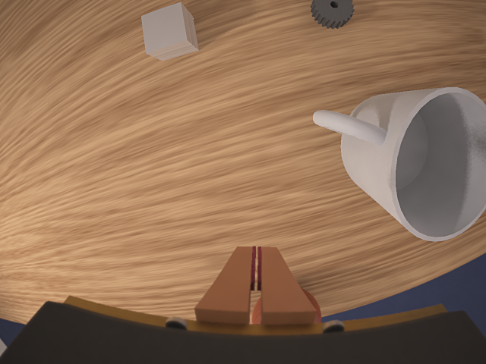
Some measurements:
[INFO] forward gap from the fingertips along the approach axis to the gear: 10.9 centimeters.
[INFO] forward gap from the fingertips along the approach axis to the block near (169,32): 9.4 centimeters.
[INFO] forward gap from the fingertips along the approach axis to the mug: 10.9 centimeters.
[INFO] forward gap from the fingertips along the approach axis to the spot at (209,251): 12.0 centimeters.
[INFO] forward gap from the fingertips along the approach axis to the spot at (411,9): 12.3 centimeters.
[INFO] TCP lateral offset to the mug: 15.7 centimeters right.
